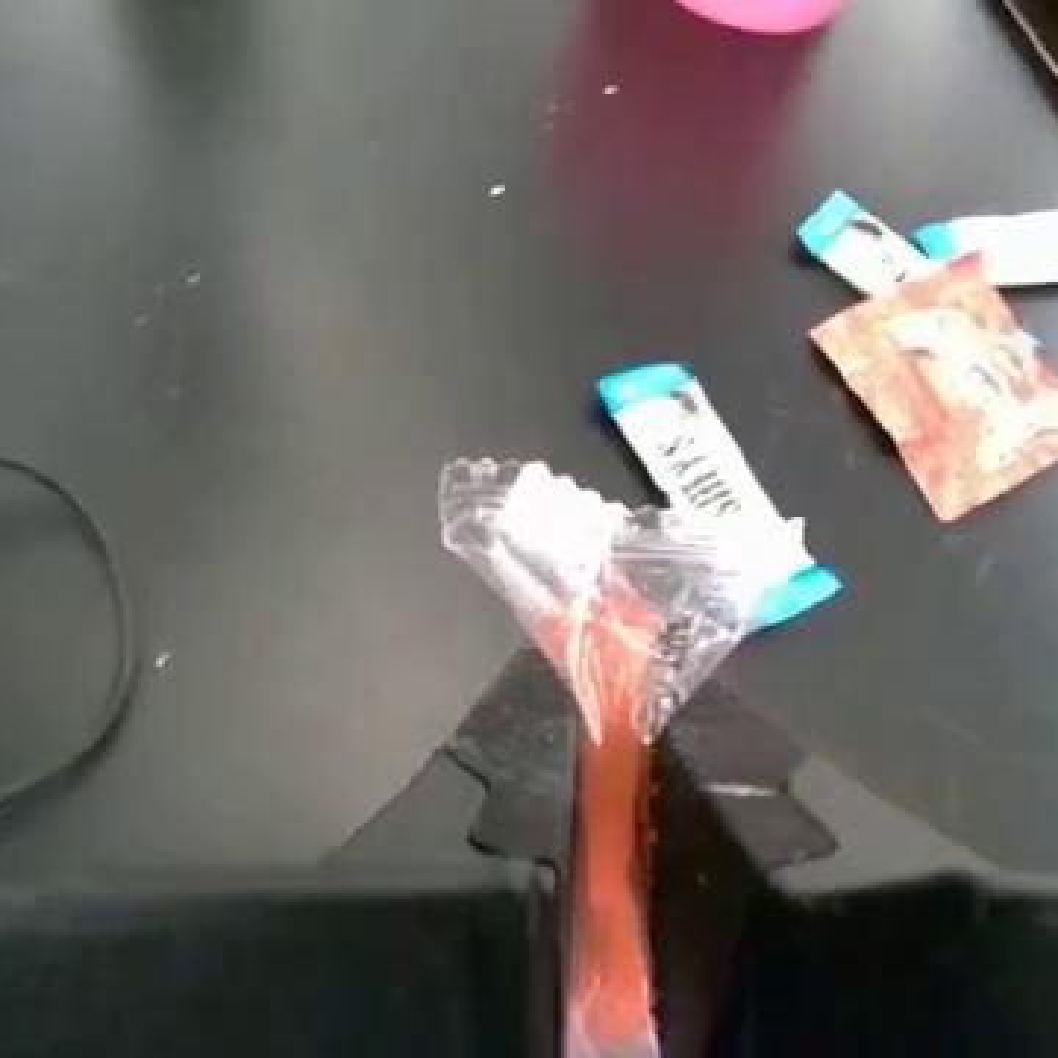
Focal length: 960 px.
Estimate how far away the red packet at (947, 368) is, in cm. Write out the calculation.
True span ≈ 8.2 cm
Opposite edges: (893, 291), (1025, 479)
Apparent span = sqrt((1025 - 893)^2 + (479 - 291)^2) = 230 px
Distance from the camera = focal length * true span / apparent span = 960 * 8.2 / 230 = 34.2 cm
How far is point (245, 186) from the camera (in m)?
0.32
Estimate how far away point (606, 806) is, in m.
0.09
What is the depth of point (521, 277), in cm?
32.9
